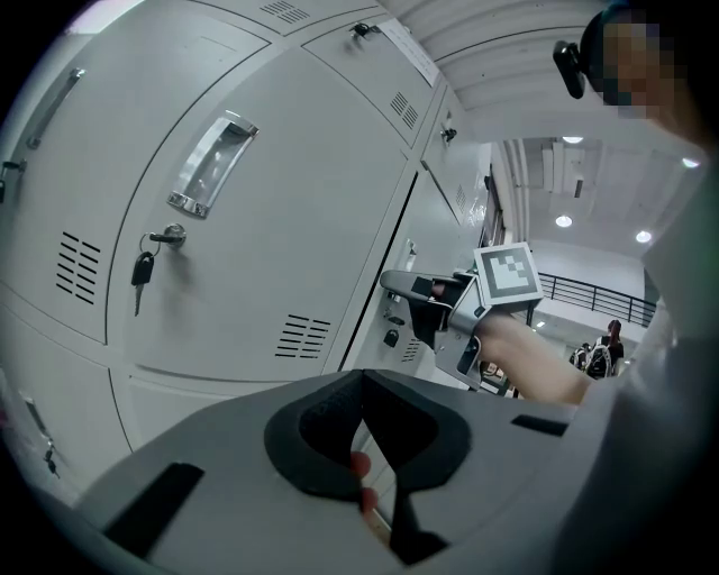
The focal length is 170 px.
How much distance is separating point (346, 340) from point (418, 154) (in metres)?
0.381

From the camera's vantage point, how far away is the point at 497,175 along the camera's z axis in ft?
9.906

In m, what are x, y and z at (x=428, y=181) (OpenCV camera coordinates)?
(0.139, -0.223, 0.312)

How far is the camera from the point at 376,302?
270 millimetres

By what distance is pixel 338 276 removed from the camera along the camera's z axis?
0.759ft

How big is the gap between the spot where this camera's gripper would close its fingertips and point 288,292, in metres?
0.133

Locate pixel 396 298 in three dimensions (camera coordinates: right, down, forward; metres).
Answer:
(0.058, 0.021, 0.292)

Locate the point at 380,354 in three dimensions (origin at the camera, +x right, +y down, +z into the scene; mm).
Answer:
(34, 131, 310)

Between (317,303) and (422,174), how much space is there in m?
0.320

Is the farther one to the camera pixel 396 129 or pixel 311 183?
pixel 396 129

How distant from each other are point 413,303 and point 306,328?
157mm

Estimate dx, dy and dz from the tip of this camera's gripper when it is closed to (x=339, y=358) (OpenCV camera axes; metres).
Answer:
(-0.046, 0.068, 0.158)

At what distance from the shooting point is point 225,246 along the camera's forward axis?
0.137 metres

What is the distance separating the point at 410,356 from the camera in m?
0.409

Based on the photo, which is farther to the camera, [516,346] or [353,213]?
[353,213]

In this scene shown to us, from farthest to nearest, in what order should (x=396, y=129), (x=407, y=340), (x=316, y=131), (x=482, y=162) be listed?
(x=482, y=162) > (x=407, y=340) > (x=396, y=129) > (x=316, y=131)

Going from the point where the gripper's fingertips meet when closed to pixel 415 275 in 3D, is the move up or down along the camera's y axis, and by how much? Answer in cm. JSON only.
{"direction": "up", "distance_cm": 6.7}

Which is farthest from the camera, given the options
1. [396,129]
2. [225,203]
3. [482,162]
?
[482,162]

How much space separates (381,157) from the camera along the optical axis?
230mm

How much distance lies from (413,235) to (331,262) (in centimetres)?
17.7

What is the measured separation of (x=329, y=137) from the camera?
0.174 metres

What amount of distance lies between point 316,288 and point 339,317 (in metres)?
0.062

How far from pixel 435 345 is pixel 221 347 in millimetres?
243

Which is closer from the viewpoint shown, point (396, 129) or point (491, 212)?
point (396, 129)

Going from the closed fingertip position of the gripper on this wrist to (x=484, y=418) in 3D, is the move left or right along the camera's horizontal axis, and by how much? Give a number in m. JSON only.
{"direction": "right", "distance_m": 0.034}

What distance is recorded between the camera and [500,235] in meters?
4.392

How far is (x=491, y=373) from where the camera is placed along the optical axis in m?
1.722
